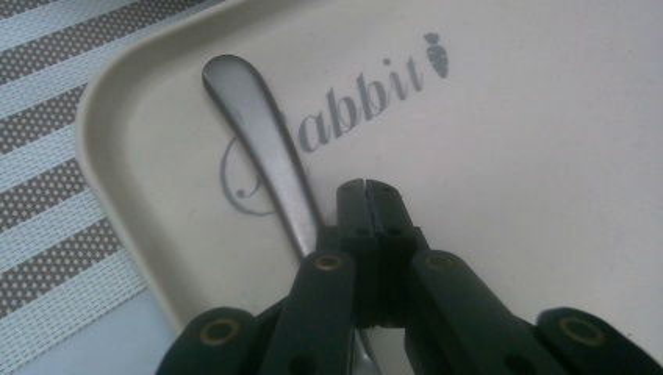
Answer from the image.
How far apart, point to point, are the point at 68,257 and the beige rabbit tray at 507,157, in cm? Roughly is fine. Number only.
15

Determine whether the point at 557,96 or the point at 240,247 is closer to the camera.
point at 240,247

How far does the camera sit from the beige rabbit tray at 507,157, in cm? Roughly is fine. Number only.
13

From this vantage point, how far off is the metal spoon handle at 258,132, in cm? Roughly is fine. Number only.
11

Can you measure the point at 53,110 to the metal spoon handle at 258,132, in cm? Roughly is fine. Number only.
7

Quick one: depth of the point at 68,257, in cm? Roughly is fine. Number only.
10

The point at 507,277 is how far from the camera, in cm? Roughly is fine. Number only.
12

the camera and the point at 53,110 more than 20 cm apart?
no

